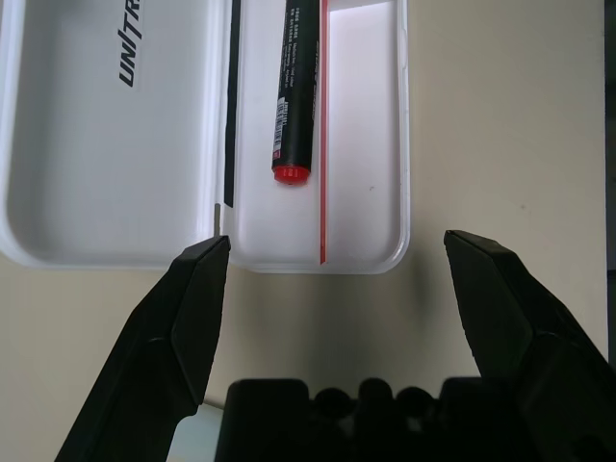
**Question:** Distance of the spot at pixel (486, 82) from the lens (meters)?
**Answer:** The depth is 0.171 meters.

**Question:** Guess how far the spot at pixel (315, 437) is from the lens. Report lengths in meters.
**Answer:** Looks like 0.055 meters.

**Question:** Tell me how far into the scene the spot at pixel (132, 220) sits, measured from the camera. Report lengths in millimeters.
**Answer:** Roughly 146 millimeters.

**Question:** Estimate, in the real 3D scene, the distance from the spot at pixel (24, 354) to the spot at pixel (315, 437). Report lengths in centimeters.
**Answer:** About 22.0 centimeters apart.

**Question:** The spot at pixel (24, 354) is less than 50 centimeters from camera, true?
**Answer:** yep

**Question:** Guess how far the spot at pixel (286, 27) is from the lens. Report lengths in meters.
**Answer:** Roughly 0.188 meters from the viewpoint.

